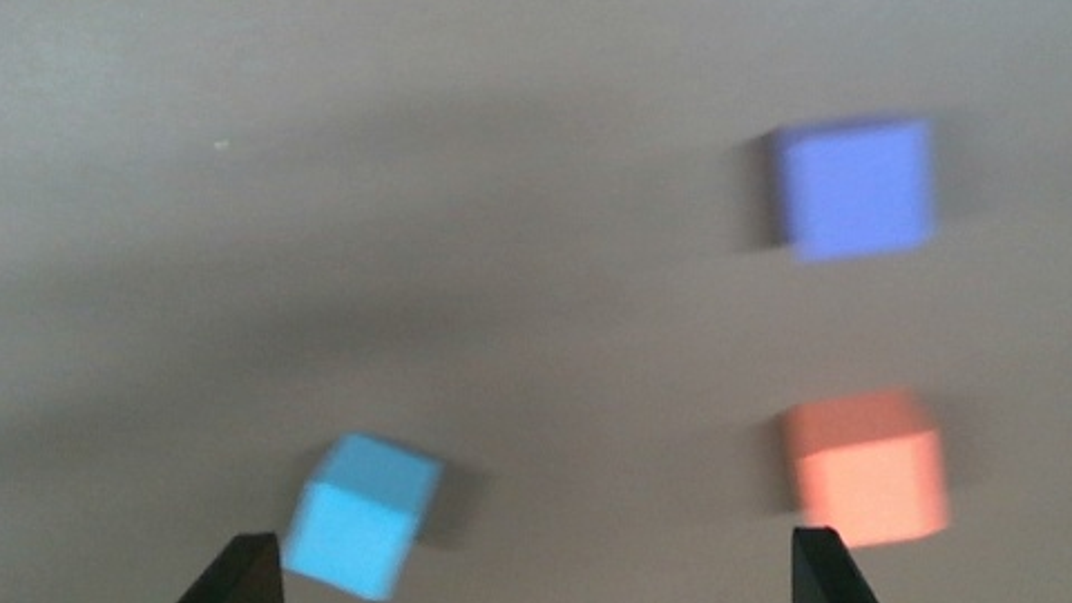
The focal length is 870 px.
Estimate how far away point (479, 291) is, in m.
0.51
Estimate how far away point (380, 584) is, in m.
0.50
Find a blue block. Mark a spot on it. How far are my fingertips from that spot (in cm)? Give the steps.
Where the fingertips would meet: pixel (538, 543), depth ~ 16.4 cm
Blue block: pixel (360, 514), depth ~ 49.1 cm
Ahead = object depth - fingertip depth = 49.1 - 16.4 = 32.7 cm
Right of the fingertips ~ -12.3 cm
Down from the fingertips ~ 10.3 cm
Total distance = sqrt(ahead**2 + right**2 + down**2) = sqrt(32.7**2 + (-12.3)**2 + 10.3**2) = 36.4 cm
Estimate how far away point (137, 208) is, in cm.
51.0
